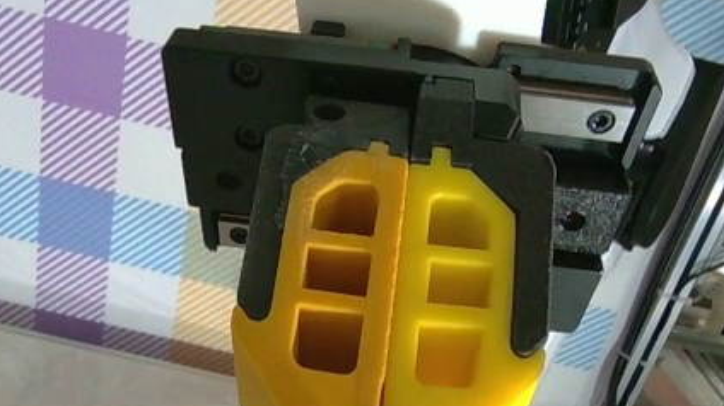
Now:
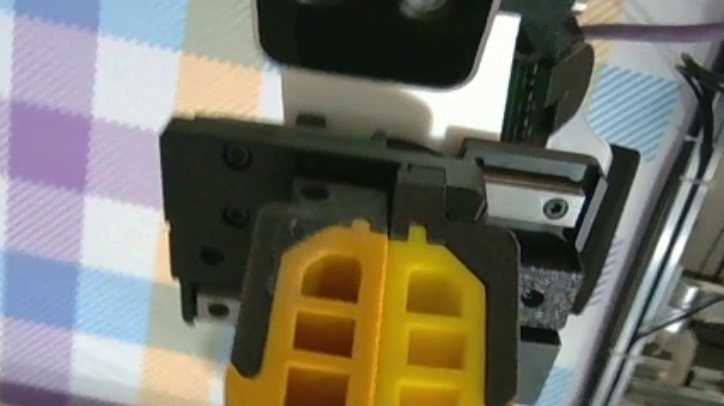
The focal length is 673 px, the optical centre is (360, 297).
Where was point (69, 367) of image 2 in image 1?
[104, 296]
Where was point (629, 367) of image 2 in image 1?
[676, 309]
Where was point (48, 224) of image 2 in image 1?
[83, 150]
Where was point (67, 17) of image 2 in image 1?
out of view
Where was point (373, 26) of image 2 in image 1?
moved
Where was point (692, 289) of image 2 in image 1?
out of view
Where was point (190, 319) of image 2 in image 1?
moved
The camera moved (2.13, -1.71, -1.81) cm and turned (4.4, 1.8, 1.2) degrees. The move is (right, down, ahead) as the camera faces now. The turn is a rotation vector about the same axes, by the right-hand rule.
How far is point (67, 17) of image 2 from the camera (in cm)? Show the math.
Same point in image 1: out of view, so can't triangulate
Depth ~ 68.9 cm
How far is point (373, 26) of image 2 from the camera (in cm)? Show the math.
Same point in image 1: it moved, so can't triangulate
Depth ~ 12.7 cm
